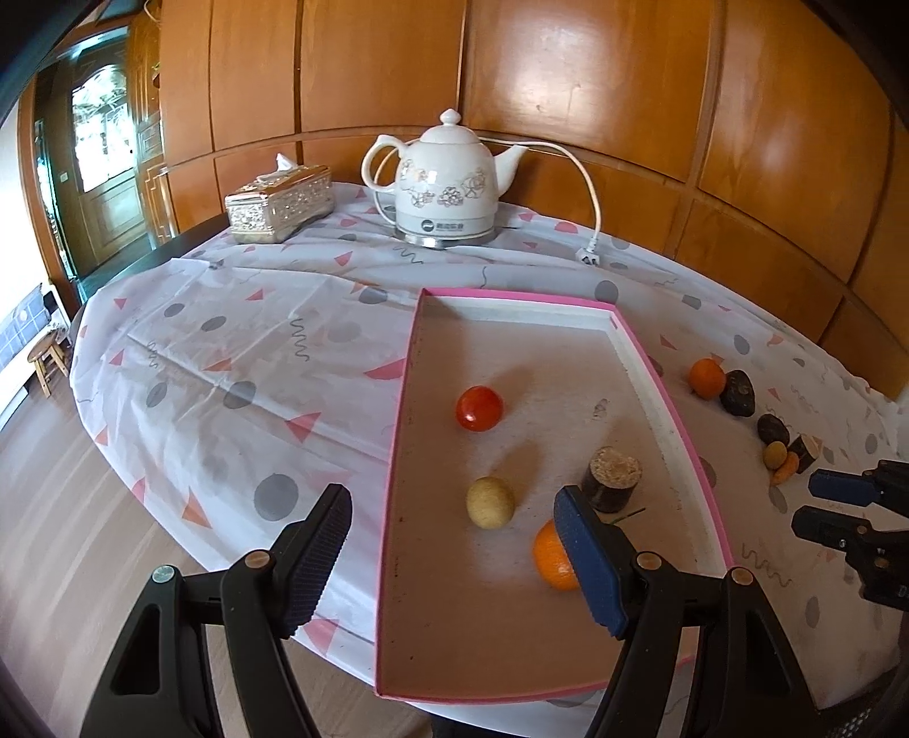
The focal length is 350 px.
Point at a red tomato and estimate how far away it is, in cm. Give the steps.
Position in the image: (478, 411)
Endpoints: (462, 426), (495, 392)
Apparent span = √((495 − 462)² + (426 − 392)²) = 47 px
Actual span ≈ 3.0 cm
Depth = focal length × actual span / apparent span = 350 × 3.0 / 47 = 22.3 cm
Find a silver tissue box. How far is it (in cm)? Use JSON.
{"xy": [276, 203], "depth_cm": 43.1}
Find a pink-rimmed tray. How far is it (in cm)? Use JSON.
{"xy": [468, 626], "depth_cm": 14.3}
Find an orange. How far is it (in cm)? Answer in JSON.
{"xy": [550, 560], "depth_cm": 14.6}
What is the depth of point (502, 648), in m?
0.135
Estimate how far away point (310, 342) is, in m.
0.291
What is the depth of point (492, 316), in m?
0.316
